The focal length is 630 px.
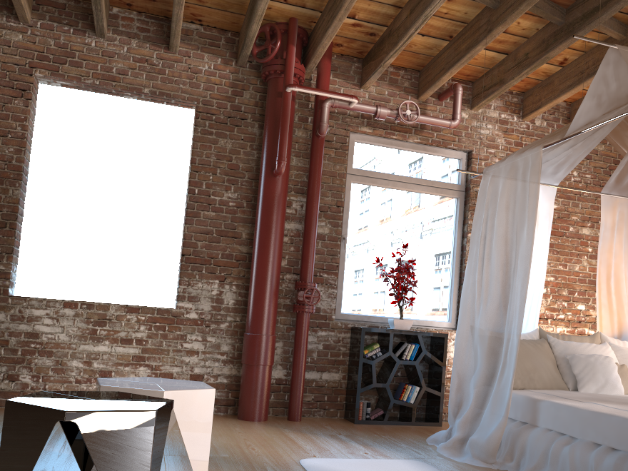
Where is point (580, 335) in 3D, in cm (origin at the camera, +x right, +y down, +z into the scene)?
(279, 104, 639)

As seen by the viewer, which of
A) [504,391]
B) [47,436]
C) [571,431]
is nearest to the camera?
[47,436]

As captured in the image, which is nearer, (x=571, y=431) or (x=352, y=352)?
(x=571, y=431)

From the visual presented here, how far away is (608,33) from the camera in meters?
5.07

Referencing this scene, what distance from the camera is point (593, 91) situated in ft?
13.1

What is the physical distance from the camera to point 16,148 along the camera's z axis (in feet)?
17.2

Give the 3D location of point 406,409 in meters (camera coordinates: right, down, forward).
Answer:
(0.85, 1.60, 5.64)

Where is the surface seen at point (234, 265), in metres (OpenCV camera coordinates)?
(-0.70, 0.27, 5.56)

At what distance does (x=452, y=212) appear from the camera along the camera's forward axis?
20.6ft

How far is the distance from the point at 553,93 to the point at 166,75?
11.7 feet

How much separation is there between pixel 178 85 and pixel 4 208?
1743mm

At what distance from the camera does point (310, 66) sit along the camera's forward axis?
569 cm

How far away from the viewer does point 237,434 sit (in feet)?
14.7

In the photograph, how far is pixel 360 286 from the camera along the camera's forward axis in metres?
5.94

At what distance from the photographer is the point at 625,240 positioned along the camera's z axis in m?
5.13

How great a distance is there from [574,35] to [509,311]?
1.75 m

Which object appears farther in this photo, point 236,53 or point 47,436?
point 236,53

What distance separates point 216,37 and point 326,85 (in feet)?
3.48

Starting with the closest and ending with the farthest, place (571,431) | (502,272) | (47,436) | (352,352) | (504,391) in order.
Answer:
(47,436) → (571,431) → (504,391) → (502,272) → (352,352)

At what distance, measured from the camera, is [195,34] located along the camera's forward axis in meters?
5.71

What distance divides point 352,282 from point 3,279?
294cm

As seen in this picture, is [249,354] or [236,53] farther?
[236,53]

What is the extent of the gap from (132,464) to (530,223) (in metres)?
2.91
